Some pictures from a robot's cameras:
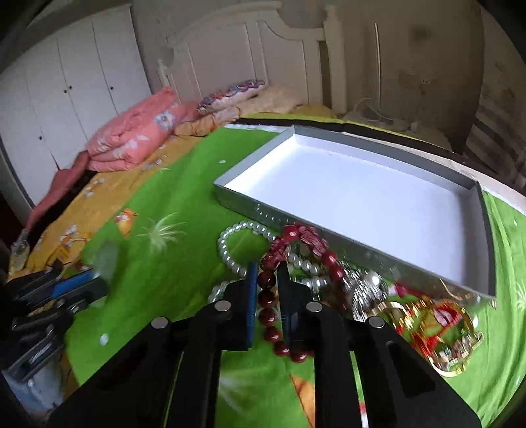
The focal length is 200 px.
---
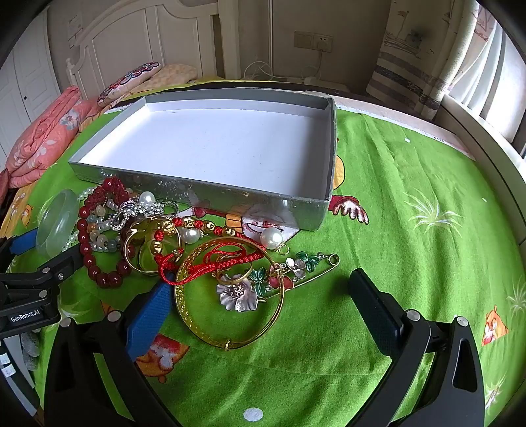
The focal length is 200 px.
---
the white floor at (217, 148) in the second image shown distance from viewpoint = 0.186m
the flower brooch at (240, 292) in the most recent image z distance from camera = 0.098m
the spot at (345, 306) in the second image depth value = 0.102m
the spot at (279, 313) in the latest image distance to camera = 0.098m
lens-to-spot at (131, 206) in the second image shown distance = 0.117m
